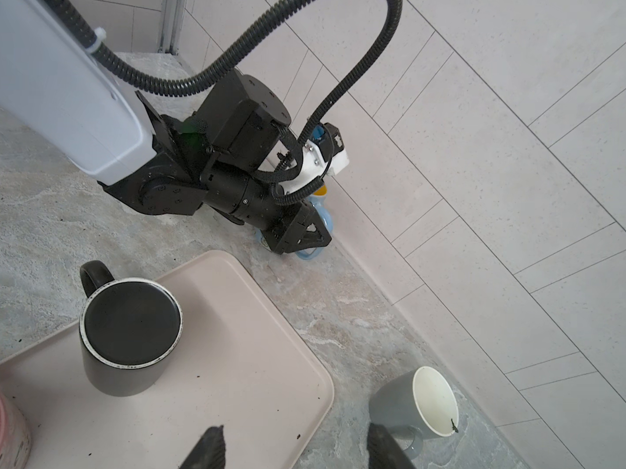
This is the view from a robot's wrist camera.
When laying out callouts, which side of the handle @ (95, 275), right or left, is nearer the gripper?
right
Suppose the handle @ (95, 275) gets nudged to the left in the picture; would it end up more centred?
no
